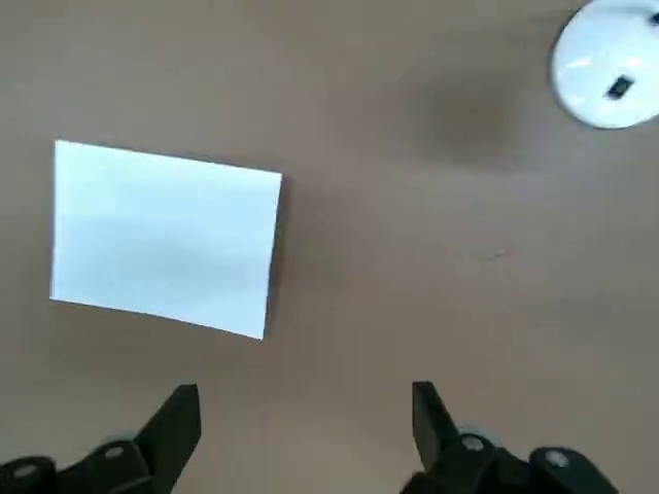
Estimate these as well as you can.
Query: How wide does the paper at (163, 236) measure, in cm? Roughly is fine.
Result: 20 cm.
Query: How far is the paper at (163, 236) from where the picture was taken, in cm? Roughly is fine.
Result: 50 cm.
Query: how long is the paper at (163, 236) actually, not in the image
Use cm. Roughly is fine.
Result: 28 cm.
